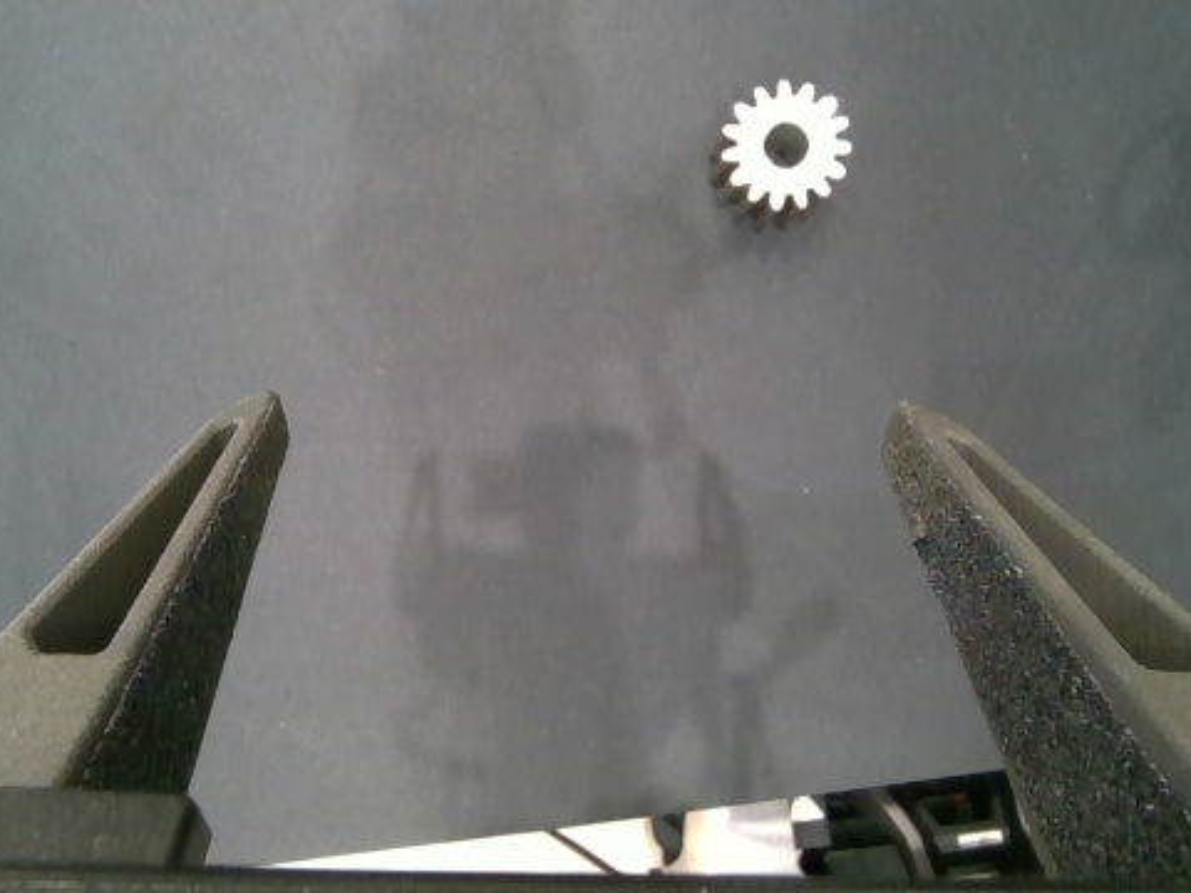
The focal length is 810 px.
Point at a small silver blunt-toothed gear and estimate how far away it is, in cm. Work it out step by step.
Location: (780, 150)
Opposite edges: (736, 104), (828, 195)
Size in pixels = √((828 - 736)² + (195 - 104)²) = 129 px
Real size ≈ 4.3 cm
Depth = focal length · real size / size in pixels = 810 · 4.3 / 129 = 27.0 cm
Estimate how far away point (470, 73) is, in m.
0.294
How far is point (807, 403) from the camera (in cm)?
29.3
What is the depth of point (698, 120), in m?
0.290
